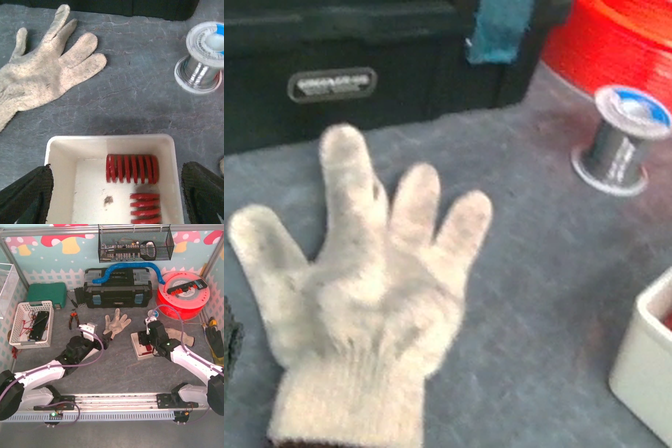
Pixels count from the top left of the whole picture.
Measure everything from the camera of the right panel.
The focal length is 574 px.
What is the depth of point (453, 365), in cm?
31.2
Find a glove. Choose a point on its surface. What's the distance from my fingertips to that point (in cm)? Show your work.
Where the fingertips would meet: pixel (513, 344), depth ≈ 9.5 cm
Glove: pixel (356, 297), depth ≈ 29.7 cm
Forward = object depth − fingertip depth = 29.7 − 9.5 = 20.2 cm
Right of the fingertips ≈ -8.0 cm
Down from the fingertips ≈ 4.7 cm
Distance = √(forward² + right² + down²) = √(20.2² + (-8.0)² + 4.7²) = 22.2 cm
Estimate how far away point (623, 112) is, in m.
0.44
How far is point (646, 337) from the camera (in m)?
0.28
